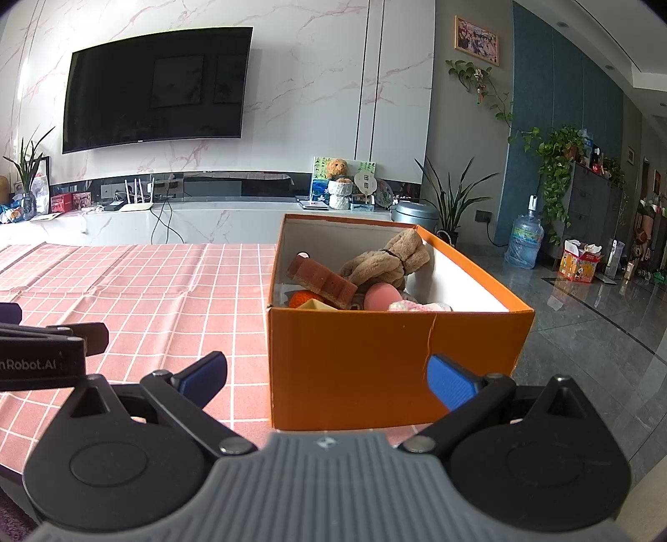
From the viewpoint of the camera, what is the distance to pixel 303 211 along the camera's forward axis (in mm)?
1616

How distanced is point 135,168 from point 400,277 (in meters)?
1.851

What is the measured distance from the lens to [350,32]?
148.0cm

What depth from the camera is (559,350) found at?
109.0cm

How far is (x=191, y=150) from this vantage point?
160.1 cm

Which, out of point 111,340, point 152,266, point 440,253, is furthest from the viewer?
point 152,266

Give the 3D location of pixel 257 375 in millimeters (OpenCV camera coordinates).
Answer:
(-71, 93, 297)

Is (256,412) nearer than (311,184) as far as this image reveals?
Yes

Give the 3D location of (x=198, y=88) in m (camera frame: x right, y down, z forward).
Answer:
(-0.723, -1.068, 1.378)

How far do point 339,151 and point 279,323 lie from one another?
5.872ft

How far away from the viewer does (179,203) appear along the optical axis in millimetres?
1590

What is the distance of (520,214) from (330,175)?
164.1cm

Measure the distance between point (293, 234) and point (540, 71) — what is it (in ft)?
9.298

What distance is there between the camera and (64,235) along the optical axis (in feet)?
4.439

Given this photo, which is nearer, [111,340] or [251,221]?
[111,340]

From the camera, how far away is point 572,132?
1798 millimetres

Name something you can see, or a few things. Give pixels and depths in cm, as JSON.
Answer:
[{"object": "brown ridged sponge block", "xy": [321, 277], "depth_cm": 36.1}, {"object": "brown plush toy", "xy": [388, 261], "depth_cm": 38.3}]

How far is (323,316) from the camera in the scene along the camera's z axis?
199 millimetres
